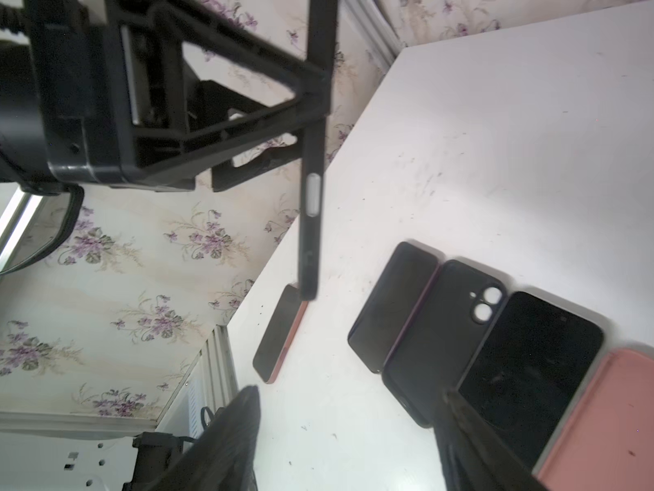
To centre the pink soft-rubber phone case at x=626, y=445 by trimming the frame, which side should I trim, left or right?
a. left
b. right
a
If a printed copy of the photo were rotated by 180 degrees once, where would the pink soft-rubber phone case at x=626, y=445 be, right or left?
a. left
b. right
a
